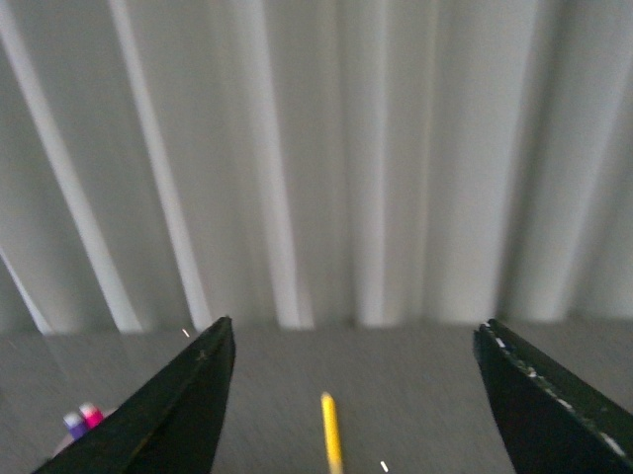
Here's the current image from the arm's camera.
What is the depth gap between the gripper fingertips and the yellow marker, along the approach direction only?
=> about 0.24 m
